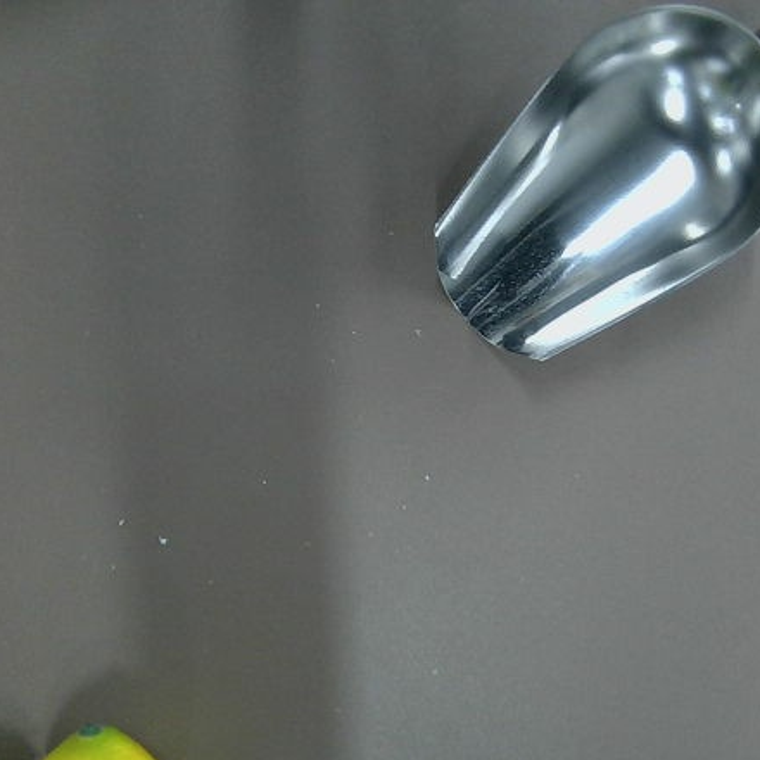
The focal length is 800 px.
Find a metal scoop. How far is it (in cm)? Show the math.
Pixel: (629, 182)
Edges: (565, 61), (747, 243)
Apparent size = sqrt((747 - 565)^2 + (243 - 61)^2) = 257 px
Physical size: about 9.8 cm
Distance from the camera = focal length * physical size / apparent size = 800 * 9.8 / 257 = 30.5 cm
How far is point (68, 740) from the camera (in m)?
0.327
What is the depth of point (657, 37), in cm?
30.3
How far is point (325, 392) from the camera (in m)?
0.343
